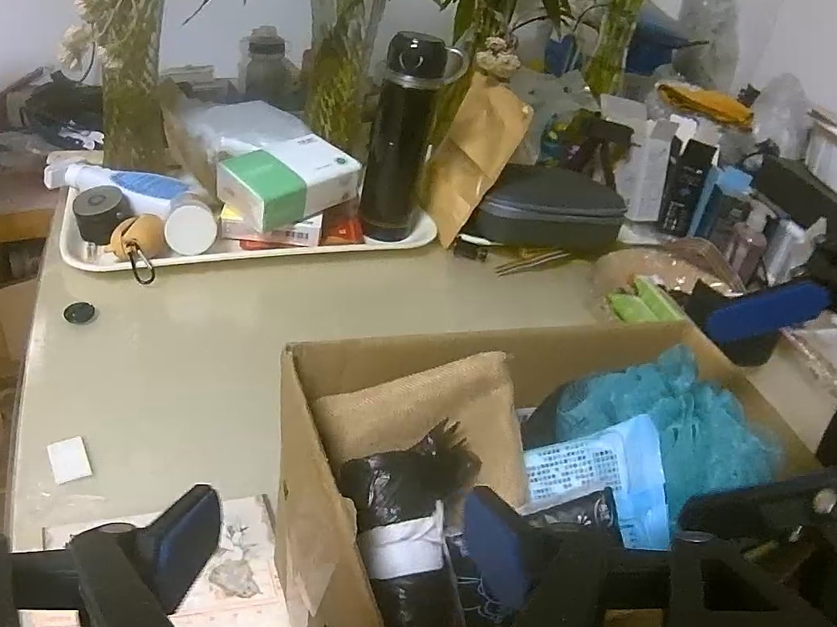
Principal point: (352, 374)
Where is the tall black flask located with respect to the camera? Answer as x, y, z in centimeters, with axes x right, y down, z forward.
7.6, -30.5, 53.8
